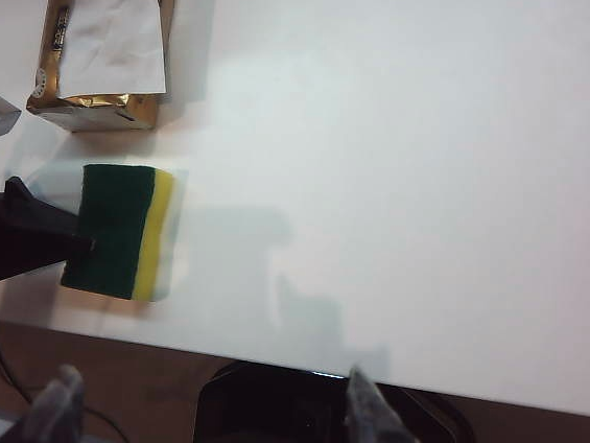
Along the approach direction, how far must the gripper still advance to reach the sponge, in centimetres?
25.4 centimetres

am i left of the sponge
(yes/no)
no

If the gripper moves 20 centimetres in the direction it points, is it still short of the cardboard box at (103, 111), or not? (yes/no)
yes

